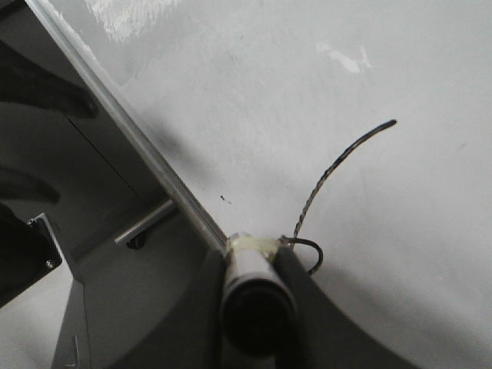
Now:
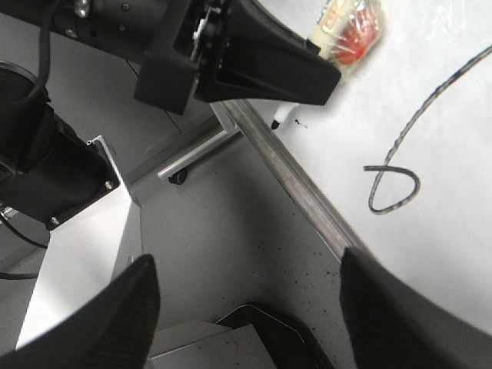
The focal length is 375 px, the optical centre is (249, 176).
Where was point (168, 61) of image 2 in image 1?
moved
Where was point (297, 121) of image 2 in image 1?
[222, 197]
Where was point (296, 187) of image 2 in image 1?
hidden
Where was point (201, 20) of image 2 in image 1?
moved
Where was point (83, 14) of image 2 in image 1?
moved
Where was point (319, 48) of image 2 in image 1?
moved
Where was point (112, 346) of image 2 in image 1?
on the gripper
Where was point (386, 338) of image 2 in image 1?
on the gripper
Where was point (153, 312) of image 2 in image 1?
on the gripper
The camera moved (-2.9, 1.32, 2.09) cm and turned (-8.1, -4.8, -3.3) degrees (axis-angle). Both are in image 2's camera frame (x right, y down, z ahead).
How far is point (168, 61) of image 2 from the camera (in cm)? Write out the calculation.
In image 1: it moved, so can't triangulate
Depth ≈ 15.4 cm
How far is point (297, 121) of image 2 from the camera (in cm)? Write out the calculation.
In image 1: (222, 197)
Lens distortion: small
With the camera's turn undone = (222, 197) rotated by (8.1, 4.8, 3.3) degrees = (254, 143)
Disparity in x = 254 - 297 = -43 px
Pixels from centre = 254 - 249 = 5 px
Depth = (focal length · move right - pixels from centre · move ahead) / disparity = (375 · (-2.9) - 5 · 2.09) / (-43) = (-1087.5 - 10.45) / (-43) = -1097.95 / (-43) = 25.5 cm
